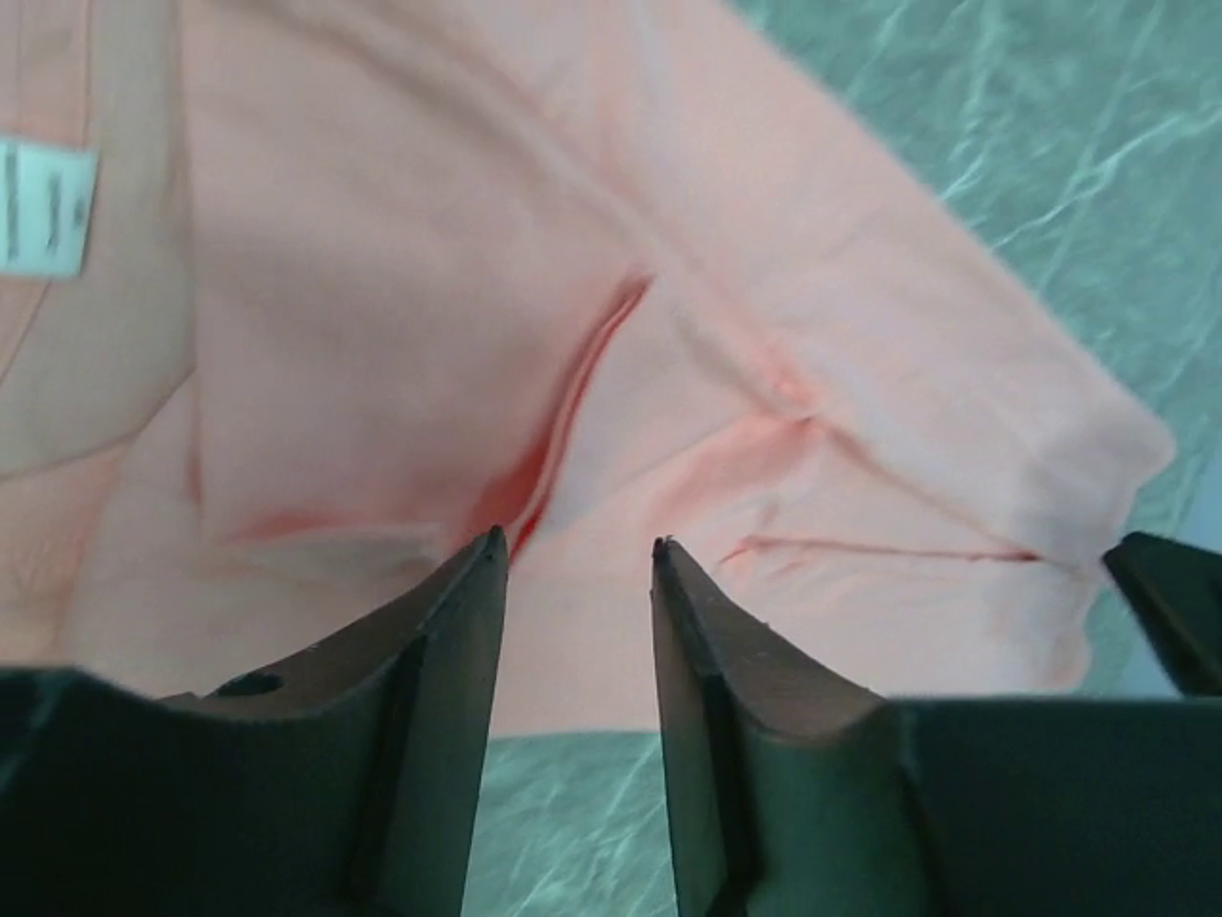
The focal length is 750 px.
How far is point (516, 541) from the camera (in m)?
0.236
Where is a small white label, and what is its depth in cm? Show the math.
Position in the image: (39, 207)
Edges: (48, 144), (48, 277)
Apparent span = 277 - 144 = 133 px
Physical span ~ 2.6 cm
Distance from the camera = focal length * physical span / apparent span = 750 * 2.6 / 133 = 14.7 cm
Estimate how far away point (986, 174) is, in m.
0.335
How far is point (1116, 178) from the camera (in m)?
0.404
